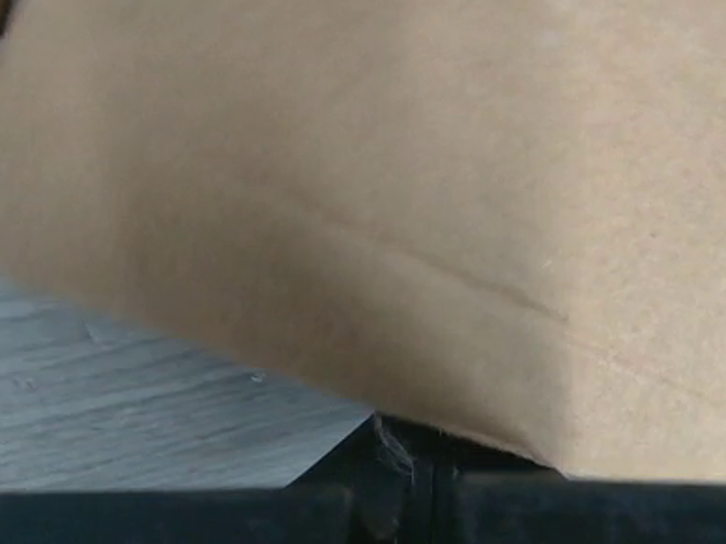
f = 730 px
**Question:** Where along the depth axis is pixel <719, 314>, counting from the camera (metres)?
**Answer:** It's about 0.149 m away.

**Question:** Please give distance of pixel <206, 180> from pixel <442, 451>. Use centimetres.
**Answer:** Close to 6.1 cm.

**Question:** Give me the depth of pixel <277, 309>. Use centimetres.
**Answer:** That's 13.1 cm.

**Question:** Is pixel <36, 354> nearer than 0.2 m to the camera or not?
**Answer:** Yes

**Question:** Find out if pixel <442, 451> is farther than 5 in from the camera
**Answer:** No

